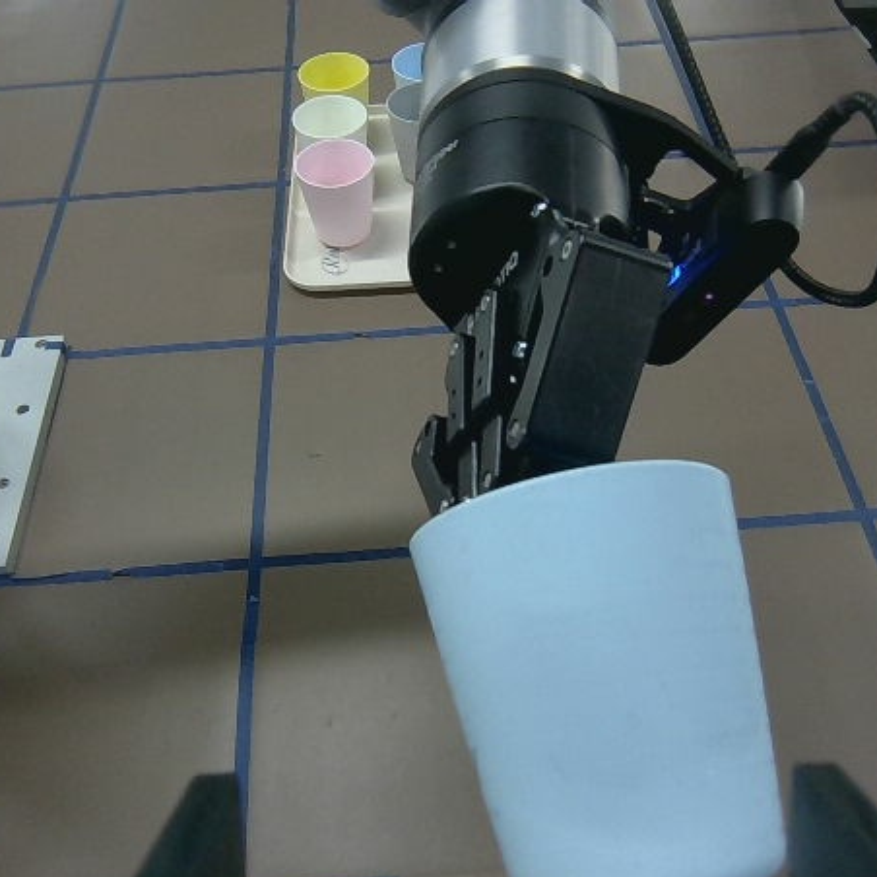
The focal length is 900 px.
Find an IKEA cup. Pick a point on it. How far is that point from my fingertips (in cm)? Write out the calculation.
Where the fingertips would meet: at (510, 790), depth ≈ 16.0 cm
IKEA cup: at (334, 72), depth ≈ 100.2 cm
Forward = object depth − fingertip depth = 100.2 − 16.0 = 84.2 cm
Right of the fingertips ≈ -13.4 cm
Down from the fingertips ≈ -49.4 cm
Straight-line distance = √(forward² + right² + down²) = √(84.2² + (-13.4)² + (-49.4)²) = 98.5 cm
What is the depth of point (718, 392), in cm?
78.8
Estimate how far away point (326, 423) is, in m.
0.79
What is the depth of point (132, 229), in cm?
95.5
